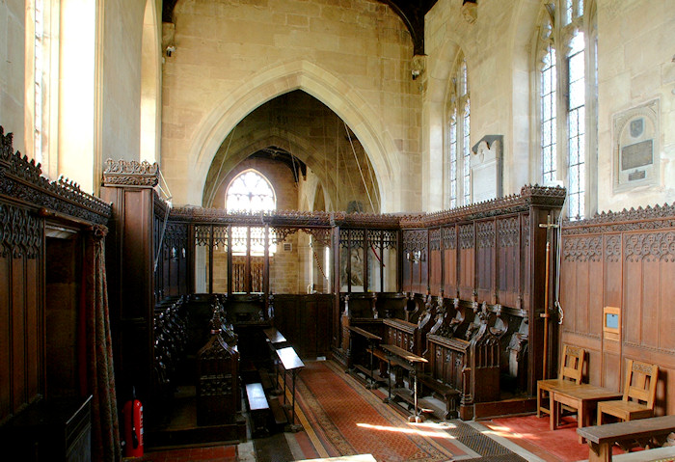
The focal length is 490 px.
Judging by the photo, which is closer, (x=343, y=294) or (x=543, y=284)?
(x=543, y=284)

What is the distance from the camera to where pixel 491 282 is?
681 cm

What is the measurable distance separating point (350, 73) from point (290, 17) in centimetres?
173

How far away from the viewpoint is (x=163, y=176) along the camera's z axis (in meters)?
9.95

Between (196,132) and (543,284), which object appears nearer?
(543,284)

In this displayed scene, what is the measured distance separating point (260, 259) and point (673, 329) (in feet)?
58.0

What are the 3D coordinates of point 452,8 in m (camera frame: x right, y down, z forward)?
(2.31, -4.47, 9.84)

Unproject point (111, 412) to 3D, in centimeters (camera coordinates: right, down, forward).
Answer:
(-179, 144, 388)

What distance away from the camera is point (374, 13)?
11148 millimetres

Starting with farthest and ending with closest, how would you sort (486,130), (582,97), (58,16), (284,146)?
1. (284,146)
2. (486,130)
3. (582,97)
4. (58,16)

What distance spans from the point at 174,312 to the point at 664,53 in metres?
6.49

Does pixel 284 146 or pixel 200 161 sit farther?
pixel 284 146

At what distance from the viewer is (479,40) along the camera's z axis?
8961mm

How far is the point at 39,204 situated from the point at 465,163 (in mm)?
8640

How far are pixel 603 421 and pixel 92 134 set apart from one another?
19.3 ft

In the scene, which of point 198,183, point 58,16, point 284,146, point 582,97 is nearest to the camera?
point 58,16

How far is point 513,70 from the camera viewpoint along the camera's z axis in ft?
26.1

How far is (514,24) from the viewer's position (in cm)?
791

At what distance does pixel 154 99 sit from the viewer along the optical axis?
9453mm

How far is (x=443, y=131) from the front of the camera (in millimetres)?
10930

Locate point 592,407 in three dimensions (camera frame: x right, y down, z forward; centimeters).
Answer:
(252, 175, 484)

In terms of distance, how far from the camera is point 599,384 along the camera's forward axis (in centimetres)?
518

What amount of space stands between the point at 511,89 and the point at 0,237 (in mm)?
7473
